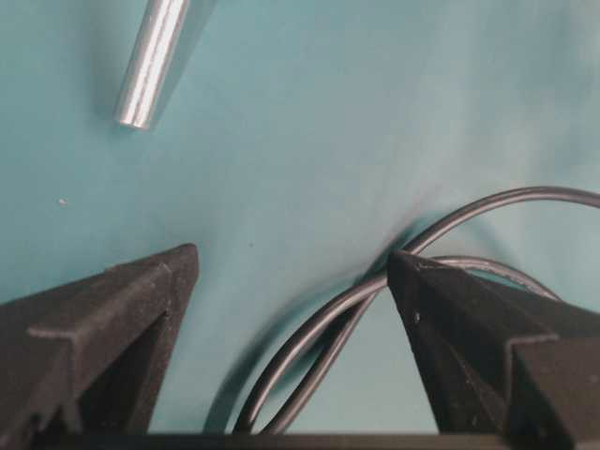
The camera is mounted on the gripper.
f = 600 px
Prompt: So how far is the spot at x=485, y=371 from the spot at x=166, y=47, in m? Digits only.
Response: 0.124

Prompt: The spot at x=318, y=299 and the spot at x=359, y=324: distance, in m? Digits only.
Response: 0.019

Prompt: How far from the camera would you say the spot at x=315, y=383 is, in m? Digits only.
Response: 0.184

